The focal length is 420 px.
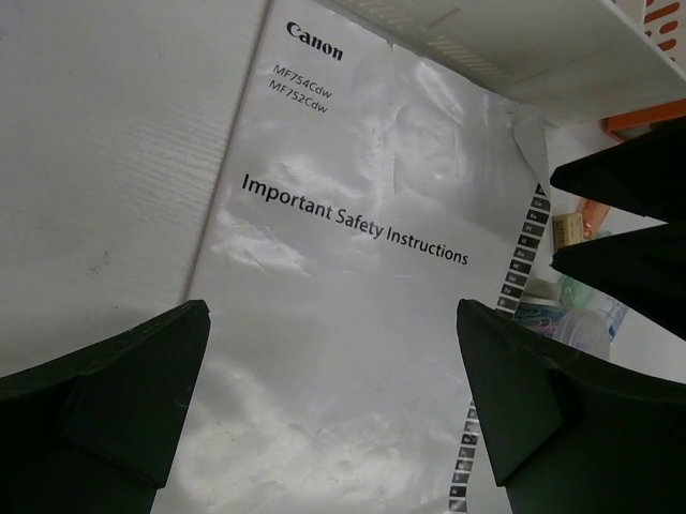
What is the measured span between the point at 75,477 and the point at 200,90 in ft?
0.51

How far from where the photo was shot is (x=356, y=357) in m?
0.23

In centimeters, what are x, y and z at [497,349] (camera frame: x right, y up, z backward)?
(4.0, -2.3, -11.0)

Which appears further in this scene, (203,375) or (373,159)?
(373,159)

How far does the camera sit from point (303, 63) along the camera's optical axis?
206 millimetres

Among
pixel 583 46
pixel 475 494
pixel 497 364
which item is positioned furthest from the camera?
pixel 475 494

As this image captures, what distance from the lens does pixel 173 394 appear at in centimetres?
12.1

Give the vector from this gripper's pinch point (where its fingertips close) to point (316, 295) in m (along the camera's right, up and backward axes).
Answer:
(-0.009, 0.000, -0.066)

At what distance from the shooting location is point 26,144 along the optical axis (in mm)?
148

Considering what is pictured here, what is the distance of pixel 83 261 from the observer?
0.16 m

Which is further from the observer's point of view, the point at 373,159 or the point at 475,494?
the point at 475,494

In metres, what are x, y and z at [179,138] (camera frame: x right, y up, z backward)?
(-0.070, 0.053, -0.176)

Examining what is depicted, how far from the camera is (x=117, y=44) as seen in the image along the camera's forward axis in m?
0.16

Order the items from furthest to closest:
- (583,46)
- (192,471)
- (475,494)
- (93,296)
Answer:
(475,494) > (583,46) > (192,471) > (93,296)

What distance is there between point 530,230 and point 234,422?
19.4 centimetres

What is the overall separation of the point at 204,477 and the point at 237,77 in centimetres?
18.1

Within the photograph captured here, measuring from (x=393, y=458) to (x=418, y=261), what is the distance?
11.5cm

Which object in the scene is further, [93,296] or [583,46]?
[583,46]

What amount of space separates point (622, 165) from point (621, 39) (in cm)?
7.2

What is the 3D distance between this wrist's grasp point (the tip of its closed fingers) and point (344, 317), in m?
0.08

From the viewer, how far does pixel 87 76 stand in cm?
15.8

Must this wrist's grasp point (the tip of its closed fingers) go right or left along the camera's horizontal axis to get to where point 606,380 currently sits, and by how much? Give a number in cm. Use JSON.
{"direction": "right", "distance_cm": 5.3}

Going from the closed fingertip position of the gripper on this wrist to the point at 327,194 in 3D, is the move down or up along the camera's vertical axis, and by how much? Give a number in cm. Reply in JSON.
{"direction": "up", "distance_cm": 5.1}

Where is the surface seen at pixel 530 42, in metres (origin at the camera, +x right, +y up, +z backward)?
(0.097, 0.116, -0.219)

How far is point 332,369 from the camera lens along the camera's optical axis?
0.22 meters

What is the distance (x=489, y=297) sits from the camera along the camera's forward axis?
9.82 inches

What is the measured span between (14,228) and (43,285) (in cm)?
2.2
